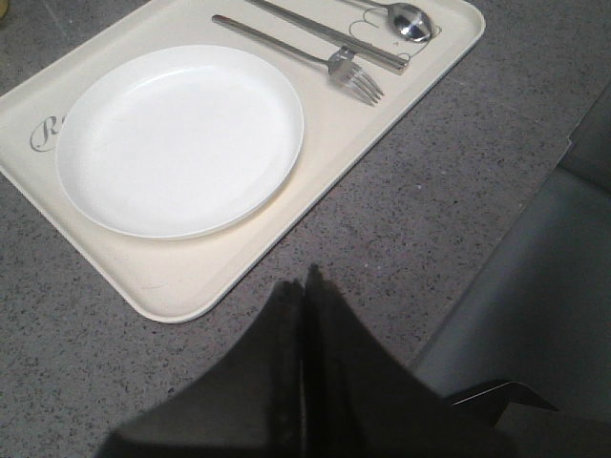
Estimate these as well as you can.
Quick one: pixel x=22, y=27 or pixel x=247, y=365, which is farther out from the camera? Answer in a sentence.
My answer is pixel x=22, y=27.
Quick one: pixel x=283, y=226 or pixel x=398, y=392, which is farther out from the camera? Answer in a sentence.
My answer is pixel x=283, y=226.
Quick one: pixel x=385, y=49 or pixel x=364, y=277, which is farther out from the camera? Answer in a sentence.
My answer is pixel x=385, y=49.
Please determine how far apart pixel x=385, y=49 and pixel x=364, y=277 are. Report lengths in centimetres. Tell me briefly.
21.8 centimetres or so.
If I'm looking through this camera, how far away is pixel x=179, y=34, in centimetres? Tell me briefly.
43.8 centimetres from the camera.
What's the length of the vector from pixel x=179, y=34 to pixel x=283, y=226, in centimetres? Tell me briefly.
Straight line: 23.2 centimetres.
